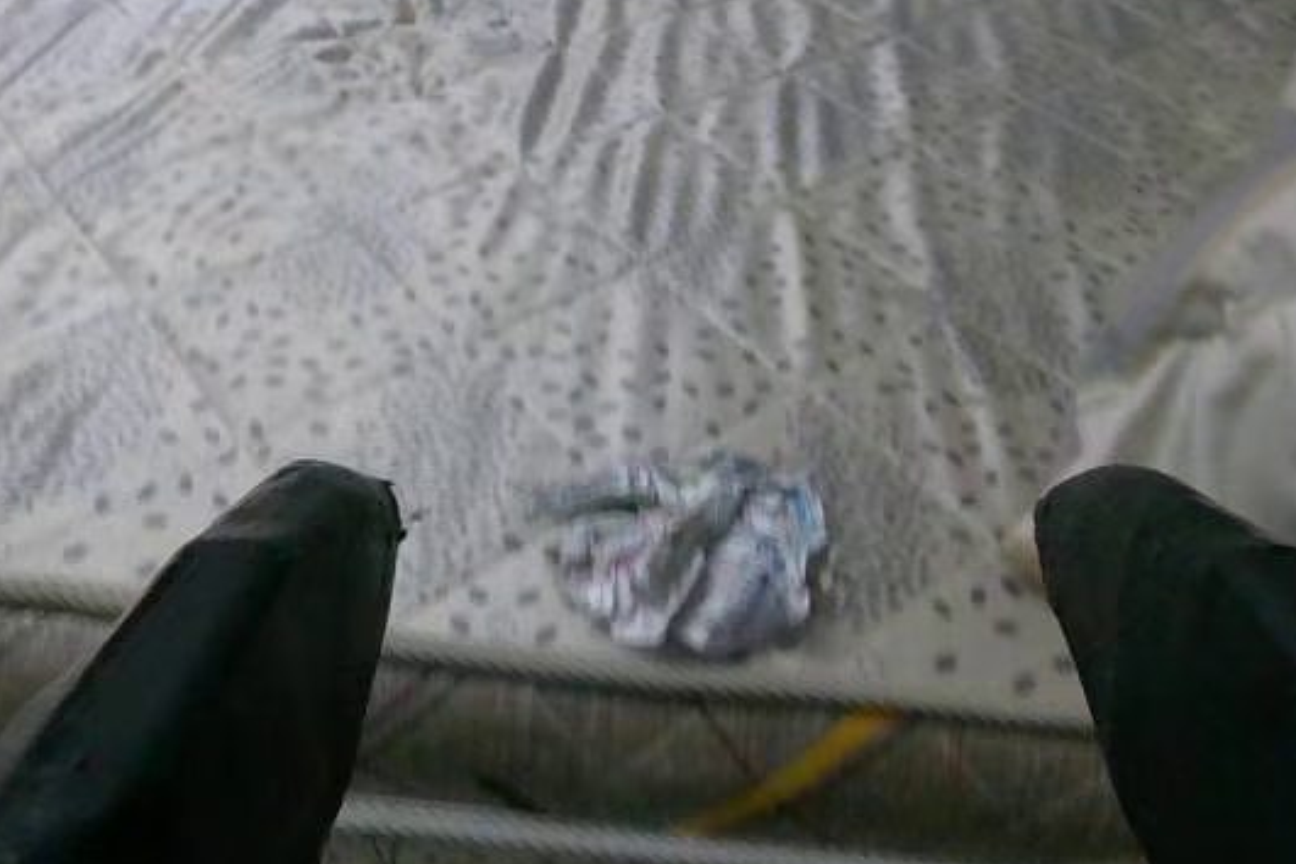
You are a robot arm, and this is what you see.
> I'm trying to tell which is farther from the camera, the mattress at pixel (x=674, y=181) or the crumpled wrapper at pixel (x=684, y=560).
the mattress
> Not the length, the width: how wide is the crumpled wrapper at pixel (x=684, y=560)?
3.8 inches
> Work out how far the mattress at pixel (x=674, y=181) is from the crumpled wrapper at pixel (x=684, y=560).
9.9 inches
